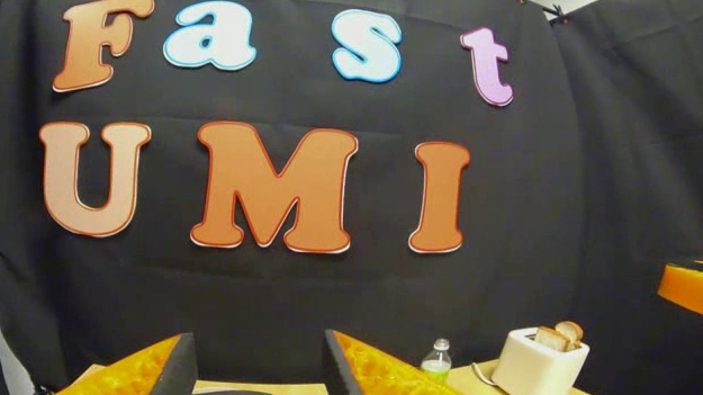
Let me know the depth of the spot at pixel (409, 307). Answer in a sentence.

In camera coordinates, the spot at pixel (409, 307) has a depth of 852 millimetres.

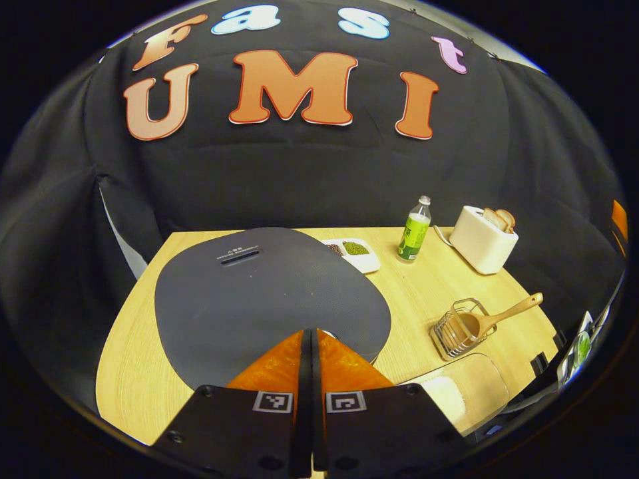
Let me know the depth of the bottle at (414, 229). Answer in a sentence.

In camera coordinates, the bottle at (414, 229) has a depth of 527 millimetres.

